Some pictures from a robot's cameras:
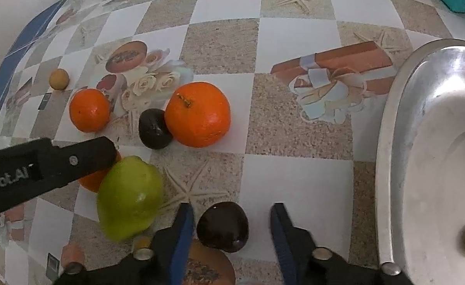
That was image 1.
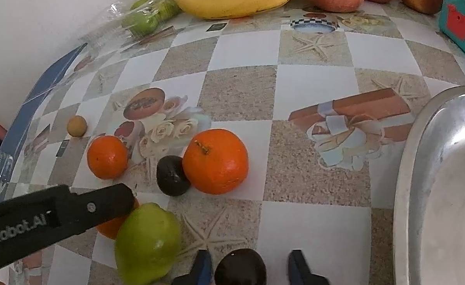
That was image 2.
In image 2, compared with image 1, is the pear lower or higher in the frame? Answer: lower
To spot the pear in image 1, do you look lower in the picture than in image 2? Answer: no
